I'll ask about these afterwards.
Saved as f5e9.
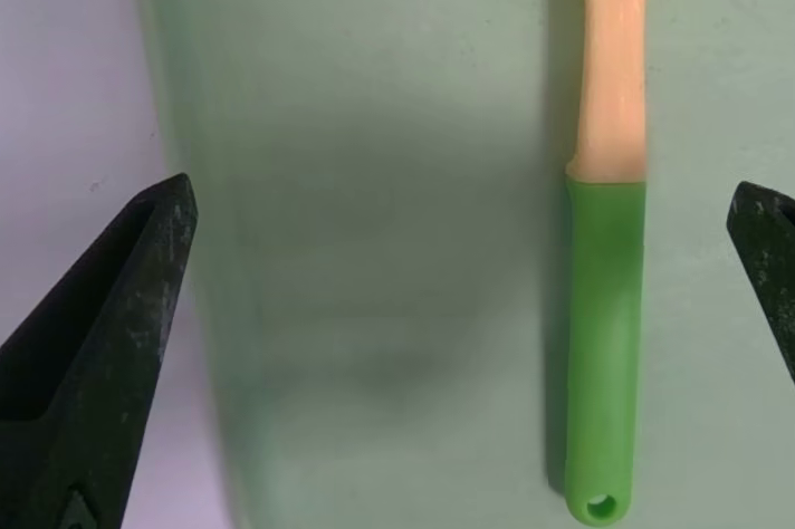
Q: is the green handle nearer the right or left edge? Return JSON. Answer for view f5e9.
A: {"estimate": "right"}
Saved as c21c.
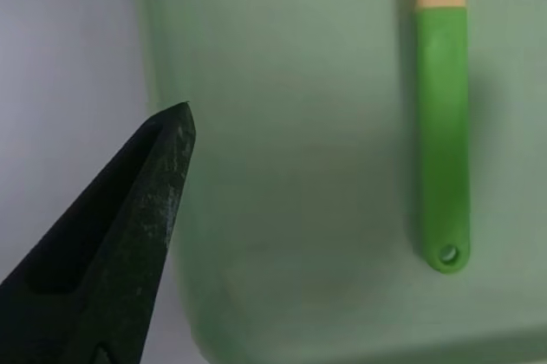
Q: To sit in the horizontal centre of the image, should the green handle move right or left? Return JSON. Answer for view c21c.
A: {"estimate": "left"}
